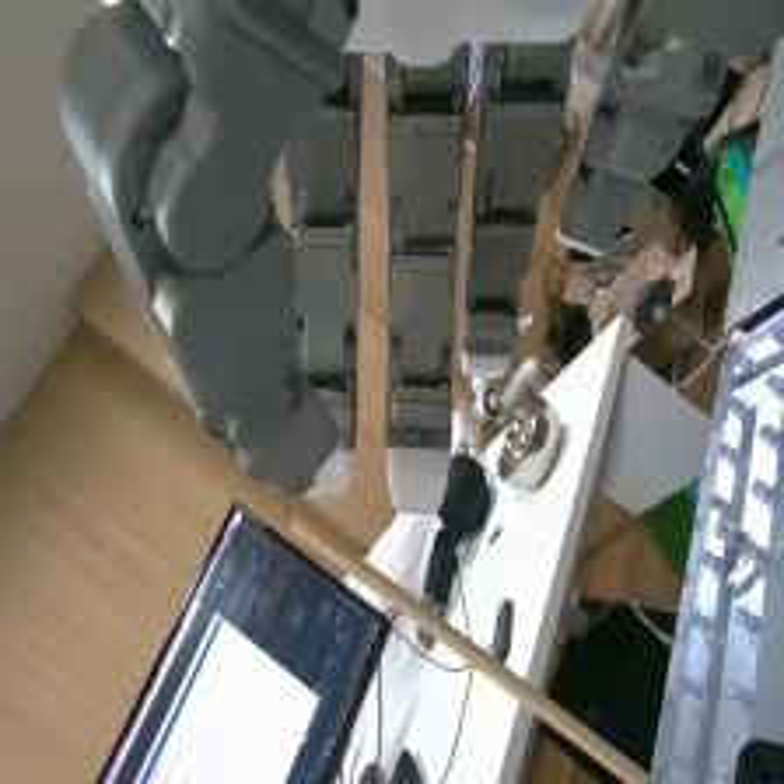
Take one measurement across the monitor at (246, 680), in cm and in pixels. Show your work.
Real span ~ 32.0 cm
Endpoints: (170, 643), (349, 731)
Apparent span = sqrt((349 - 170)**2 + (731 - 643)**2) = 199 px
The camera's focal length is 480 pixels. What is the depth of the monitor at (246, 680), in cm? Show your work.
Distance = focal length * real span / apparent span = 480 * 32.0 / 199 = 77.2 cm
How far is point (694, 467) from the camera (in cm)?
65.9
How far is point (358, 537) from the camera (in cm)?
236.5
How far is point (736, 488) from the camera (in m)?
0.25
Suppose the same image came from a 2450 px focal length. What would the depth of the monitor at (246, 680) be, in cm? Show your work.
Distance = focal length * real span / apparent span = 2450 * 32.0 / 199 = 394.0 cm
